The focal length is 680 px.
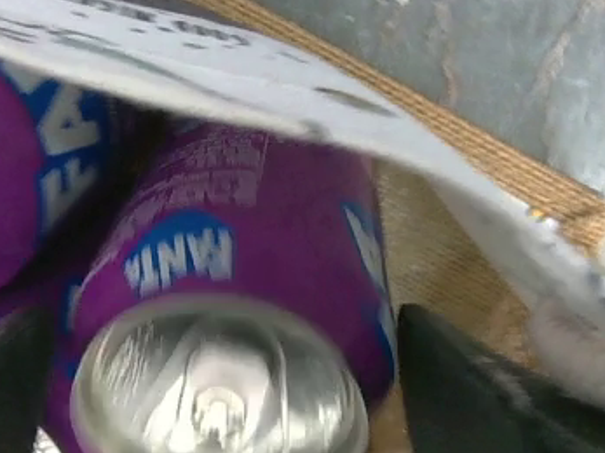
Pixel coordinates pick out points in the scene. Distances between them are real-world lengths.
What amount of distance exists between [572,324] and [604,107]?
0.423 ft

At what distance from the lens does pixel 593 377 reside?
91mm

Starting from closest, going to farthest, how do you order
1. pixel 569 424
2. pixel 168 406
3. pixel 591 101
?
pixel 569 424 → pixel 168 406 → pixel 591 101

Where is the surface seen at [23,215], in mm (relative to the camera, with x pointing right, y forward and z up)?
(-55, 130, 2)

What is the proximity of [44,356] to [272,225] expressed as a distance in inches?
2.26

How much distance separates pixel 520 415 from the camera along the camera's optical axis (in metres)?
0.090

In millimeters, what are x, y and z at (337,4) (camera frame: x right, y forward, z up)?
(10, 205, 66)

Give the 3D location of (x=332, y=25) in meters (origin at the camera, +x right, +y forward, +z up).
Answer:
(0.009, 0.208, 0.061)

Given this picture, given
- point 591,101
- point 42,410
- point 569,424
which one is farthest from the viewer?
point 591,101

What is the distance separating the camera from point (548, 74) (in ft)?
0.676

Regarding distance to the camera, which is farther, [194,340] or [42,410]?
[42,410]

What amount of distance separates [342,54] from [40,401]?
0.436ft

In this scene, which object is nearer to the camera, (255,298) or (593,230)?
(255,298)

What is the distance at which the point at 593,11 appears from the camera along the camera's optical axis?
0.647ft

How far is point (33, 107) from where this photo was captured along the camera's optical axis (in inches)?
5.06

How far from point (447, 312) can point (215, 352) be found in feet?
0.437

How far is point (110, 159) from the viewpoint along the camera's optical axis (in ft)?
0.514

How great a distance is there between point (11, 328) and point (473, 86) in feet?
0.493

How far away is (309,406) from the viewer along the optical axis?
0.109 metres

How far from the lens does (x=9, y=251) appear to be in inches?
5.17

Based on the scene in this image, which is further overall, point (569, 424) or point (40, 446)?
point (40, 446)

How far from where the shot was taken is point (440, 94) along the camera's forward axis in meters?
0.212

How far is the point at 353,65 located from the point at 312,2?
0.022m
